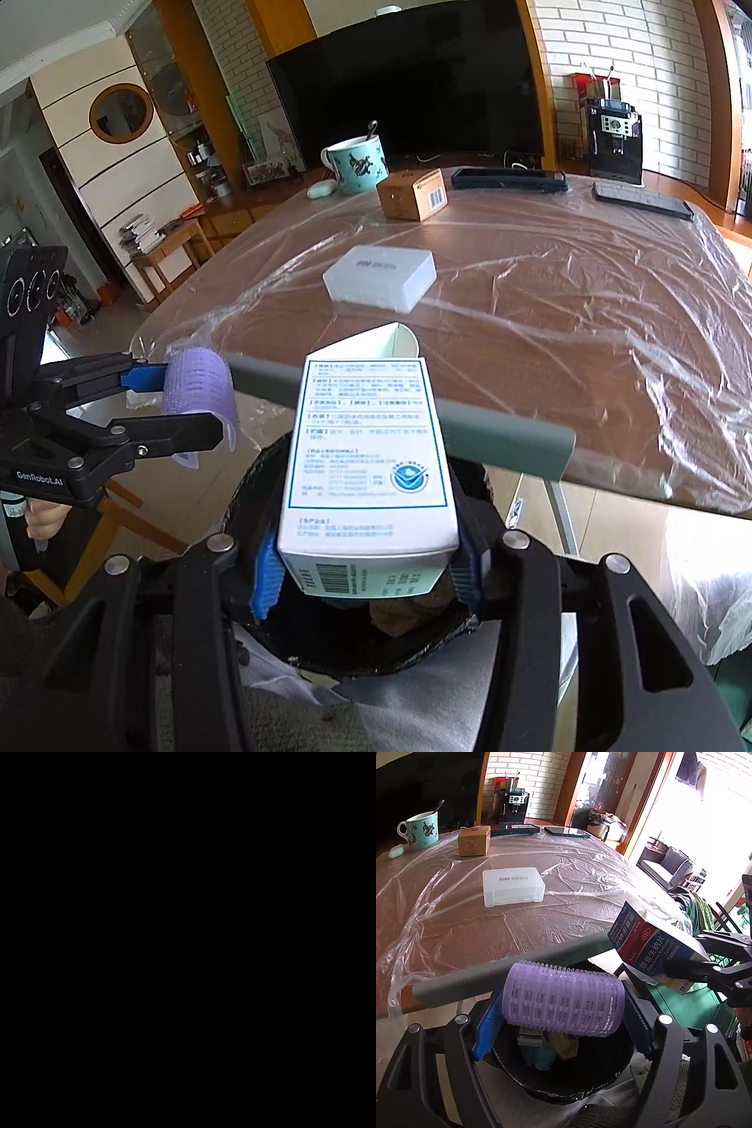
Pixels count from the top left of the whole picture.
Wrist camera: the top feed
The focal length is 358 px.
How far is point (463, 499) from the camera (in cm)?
9.2
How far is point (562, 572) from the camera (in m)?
0.067
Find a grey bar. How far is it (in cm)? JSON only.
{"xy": [503, 441], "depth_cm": 16.6}
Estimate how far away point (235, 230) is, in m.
2.085
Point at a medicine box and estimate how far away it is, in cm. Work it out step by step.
Location: (367, 457)
Opposite edges: (287, 475), (444, 453)
Span in the image = sqrt((444 - 287)^2 + (475 - 453)^2) = 159 px
Actual span: about 4.5 cm
Distance = focal length * actual span / span in the image = 358 * 4.5 / 159 = 10.1 cm
